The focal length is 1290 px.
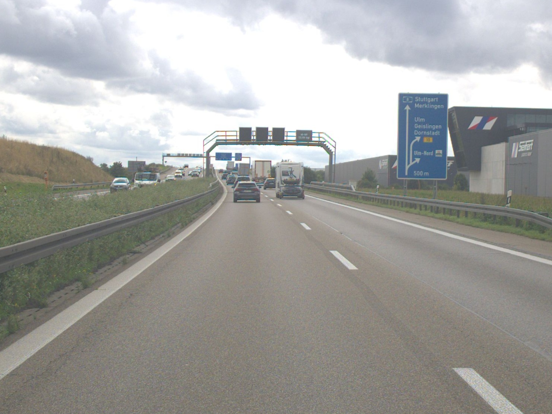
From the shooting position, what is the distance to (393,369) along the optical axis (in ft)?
34.5

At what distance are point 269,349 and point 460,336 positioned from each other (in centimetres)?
214

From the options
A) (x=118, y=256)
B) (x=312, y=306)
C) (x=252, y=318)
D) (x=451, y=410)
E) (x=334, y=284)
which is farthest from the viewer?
(x=118, y=256)

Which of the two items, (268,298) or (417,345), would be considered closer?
(417,345)

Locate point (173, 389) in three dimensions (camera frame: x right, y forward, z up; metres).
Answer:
(-0.77, 9.57, -1.34)

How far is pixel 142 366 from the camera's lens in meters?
10.7

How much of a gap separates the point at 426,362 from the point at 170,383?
2389 mm

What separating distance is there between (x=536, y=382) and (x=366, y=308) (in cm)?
559

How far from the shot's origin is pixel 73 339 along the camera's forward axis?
40.8ft

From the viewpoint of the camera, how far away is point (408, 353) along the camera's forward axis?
11.5 m

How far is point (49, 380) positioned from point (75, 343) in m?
2.17

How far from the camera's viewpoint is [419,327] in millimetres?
13657

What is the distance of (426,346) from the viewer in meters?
11.9

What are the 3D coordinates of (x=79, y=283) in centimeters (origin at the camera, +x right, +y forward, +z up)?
(-290, 1905, -112)

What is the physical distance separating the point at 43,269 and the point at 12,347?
4.62m

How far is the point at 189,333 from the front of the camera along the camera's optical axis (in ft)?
42.7

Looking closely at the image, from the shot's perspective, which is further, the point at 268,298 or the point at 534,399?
the point at 268,298

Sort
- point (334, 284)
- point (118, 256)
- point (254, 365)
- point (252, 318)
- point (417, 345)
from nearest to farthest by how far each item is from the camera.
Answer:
1. point (254, 365)
2. point (417, 345)
3. point (252, 318)
4. point (334, 284)
5. point (118, 256)

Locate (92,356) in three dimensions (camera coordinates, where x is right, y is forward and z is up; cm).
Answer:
(-161, 1131, -130)

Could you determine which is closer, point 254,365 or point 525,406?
point 525,406

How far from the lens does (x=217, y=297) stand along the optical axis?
17074 mm

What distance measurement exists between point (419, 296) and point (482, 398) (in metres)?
8.07

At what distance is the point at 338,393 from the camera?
367 inches
